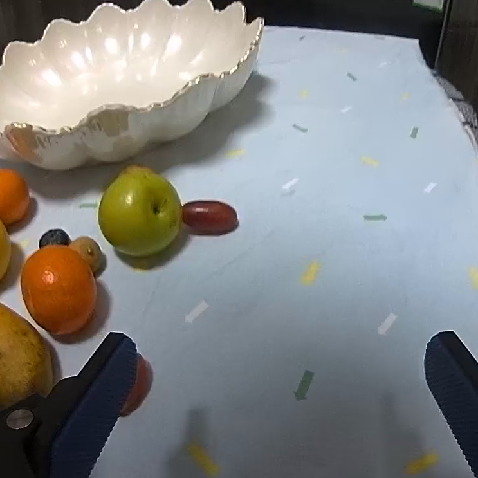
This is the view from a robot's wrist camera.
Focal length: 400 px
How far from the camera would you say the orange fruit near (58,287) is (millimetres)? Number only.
163

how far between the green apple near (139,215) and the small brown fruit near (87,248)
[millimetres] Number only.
40

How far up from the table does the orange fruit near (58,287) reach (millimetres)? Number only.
39

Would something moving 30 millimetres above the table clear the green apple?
No.

